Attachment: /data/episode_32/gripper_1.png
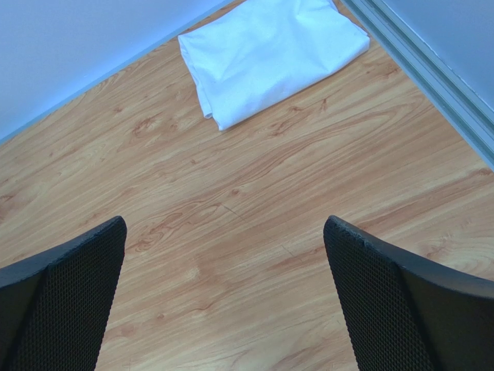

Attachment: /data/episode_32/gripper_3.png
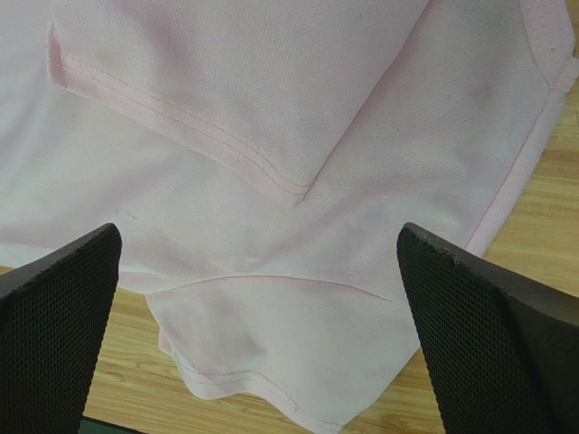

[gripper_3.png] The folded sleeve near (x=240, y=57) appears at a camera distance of 8.9 in.
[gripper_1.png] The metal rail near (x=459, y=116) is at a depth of 15.4 in.
